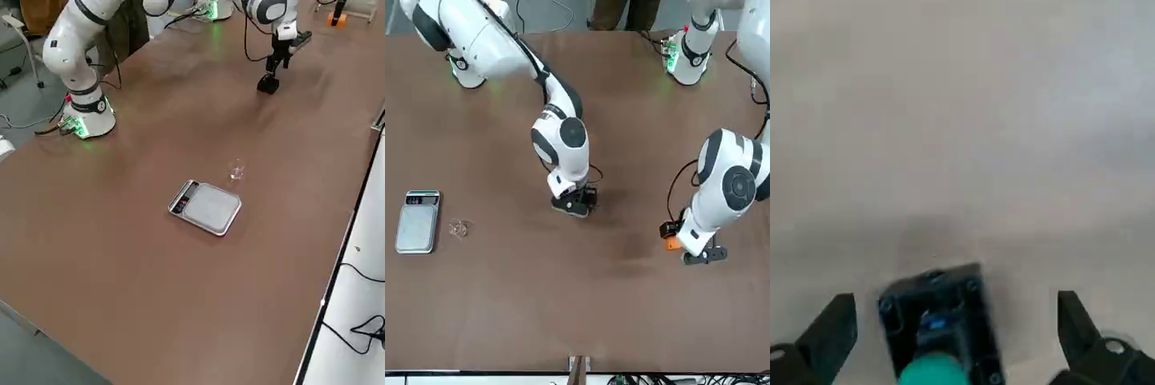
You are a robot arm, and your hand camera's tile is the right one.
What's the left-right and up-down distance between where the gripper is pointing and the green button located at (932, 368)?
1.8 centimetres left and 5.9 centimetres down to line up with the green button located at (932, 368).

What's the forward offset of the green button located at (932, 368) from the fingertips along the tool axis?
It's 3.0 centimetres.

